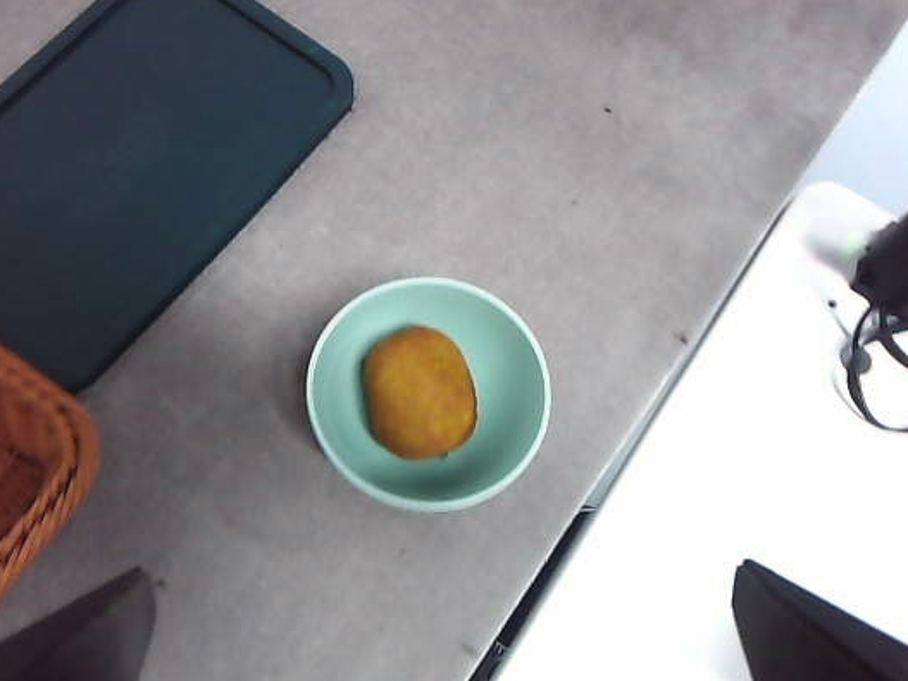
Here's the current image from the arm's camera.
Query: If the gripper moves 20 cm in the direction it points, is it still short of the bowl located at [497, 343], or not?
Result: yes
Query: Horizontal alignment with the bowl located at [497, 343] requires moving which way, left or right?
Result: right
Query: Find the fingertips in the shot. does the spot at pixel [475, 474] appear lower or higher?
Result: higher
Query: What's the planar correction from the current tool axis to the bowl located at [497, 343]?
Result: 2.5 cm right, then 4.7 cm down
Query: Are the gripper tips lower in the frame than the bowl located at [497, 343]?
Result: yes
